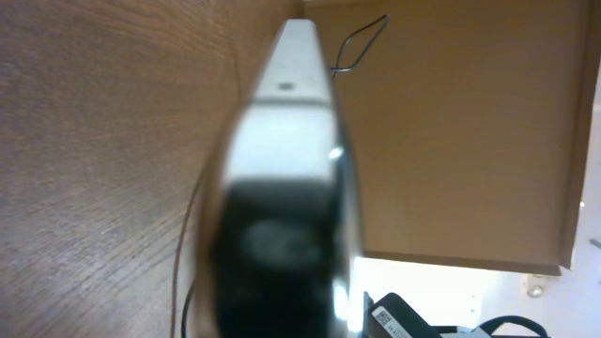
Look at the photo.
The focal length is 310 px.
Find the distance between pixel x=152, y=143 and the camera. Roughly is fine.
22 cm.

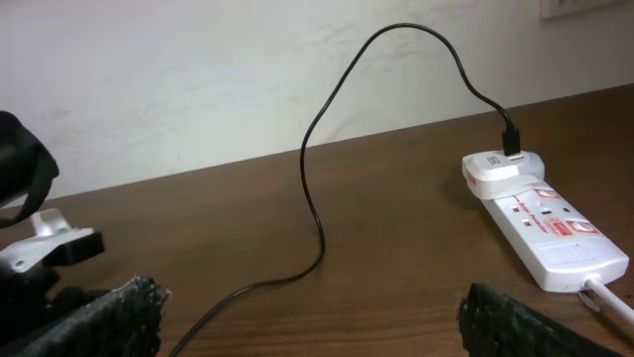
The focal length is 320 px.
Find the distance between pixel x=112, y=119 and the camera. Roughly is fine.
62 cm.

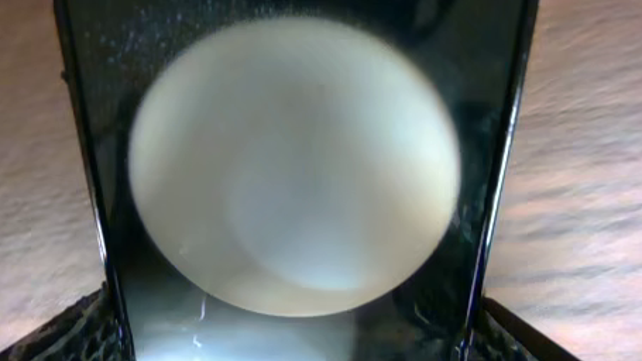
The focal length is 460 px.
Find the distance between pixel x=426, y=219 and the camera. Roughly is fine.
9 cm.

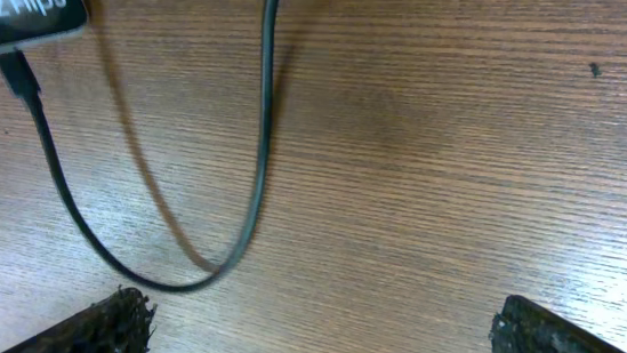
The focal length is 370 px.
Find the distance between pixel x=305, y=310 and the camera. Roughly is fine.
18 cm.

